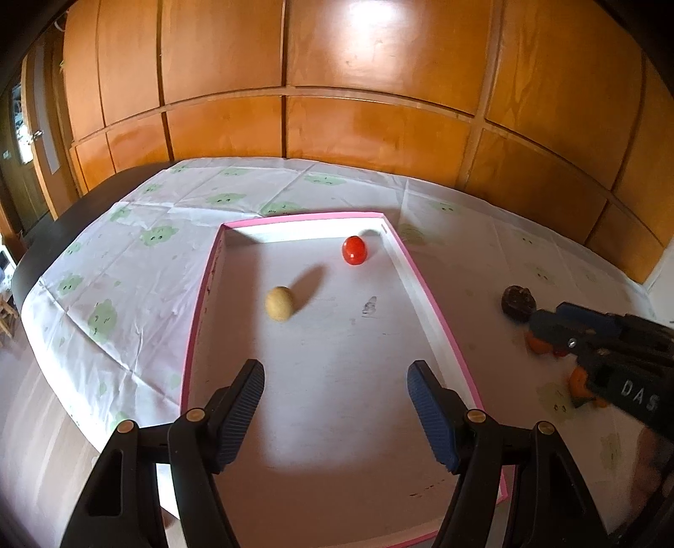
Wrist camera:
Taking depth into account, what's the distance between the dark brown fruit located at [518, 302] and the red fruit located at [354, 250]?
about 0.188 m
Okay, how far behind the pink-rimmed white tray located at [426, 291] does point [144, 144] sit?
about 0.325 m
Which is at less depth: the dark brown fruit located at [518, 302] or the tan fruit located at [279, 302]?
the tan fruit
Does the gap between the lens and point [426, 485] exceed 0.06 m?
yes
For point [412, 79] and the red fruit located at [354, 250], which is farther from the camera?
point [412, 79]
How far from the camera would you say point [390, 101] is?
about 0.373 m
